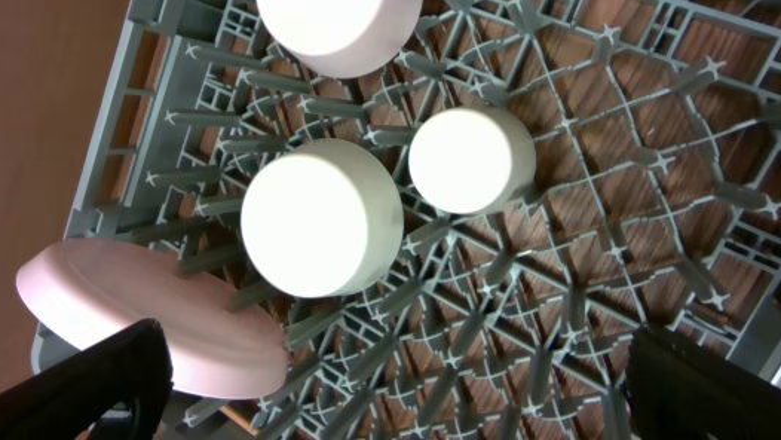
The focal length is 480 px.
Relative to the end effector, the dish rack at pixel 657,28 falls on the right.
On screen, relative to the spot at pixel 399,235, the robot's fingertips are lower.
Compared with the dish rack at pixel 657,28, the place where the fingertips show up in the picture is lower.
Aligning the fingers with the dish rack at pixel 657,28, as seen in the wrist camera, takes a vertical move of 2.4 cm up.
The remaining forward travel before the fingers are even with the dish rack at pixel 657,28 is 26.1 cm.
